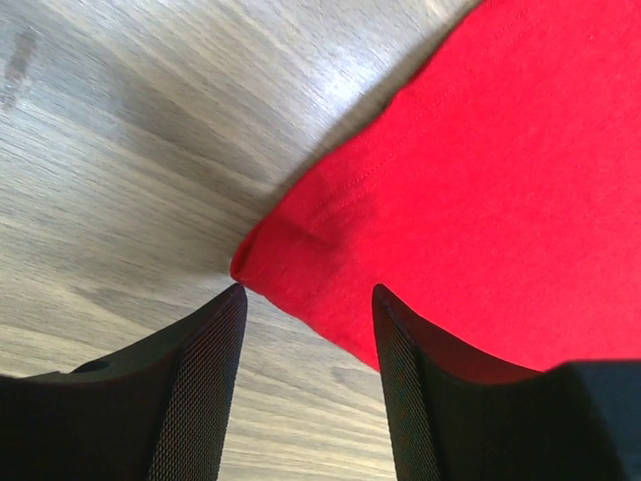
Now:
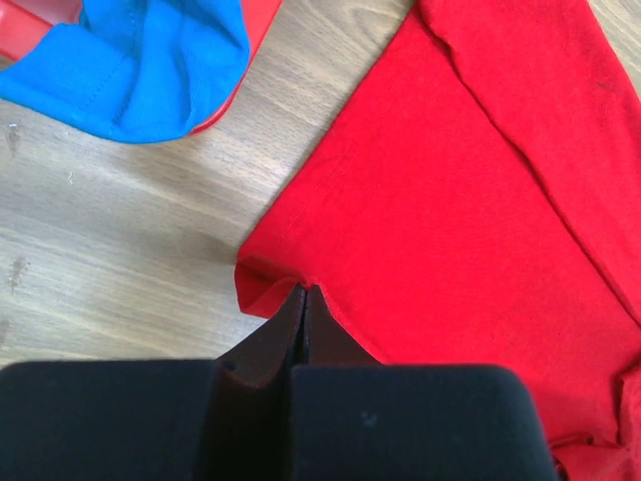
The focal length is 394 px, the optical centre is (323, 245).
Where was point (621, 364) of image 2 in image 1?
out of view
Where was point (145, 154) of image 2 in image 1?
out of view
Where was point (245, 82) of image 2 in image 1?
out of view
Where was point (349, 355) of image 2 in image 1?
on the gripper
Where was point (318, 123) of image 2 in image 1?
out of view
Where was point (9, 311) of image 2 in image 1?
[34, 16]
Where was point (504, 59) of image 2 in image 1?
out of view
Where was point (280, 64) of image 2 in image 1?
out of view
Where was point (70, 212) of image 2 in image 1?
out of view
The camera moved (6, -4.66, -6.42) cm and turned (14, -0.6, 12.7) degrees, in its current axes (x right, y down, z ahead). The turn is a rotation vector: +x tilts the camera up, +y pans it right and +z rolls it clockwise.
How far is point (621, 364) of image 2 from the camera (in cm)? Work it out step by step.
Same point in image 1: out of view, so can't triangulate
Depth ≈ 34.9 cm
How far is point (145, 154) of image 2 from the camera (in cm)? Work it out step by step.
Same point in image 1: out of view, so can't triangulate
Depth ≈ 18.8 cm
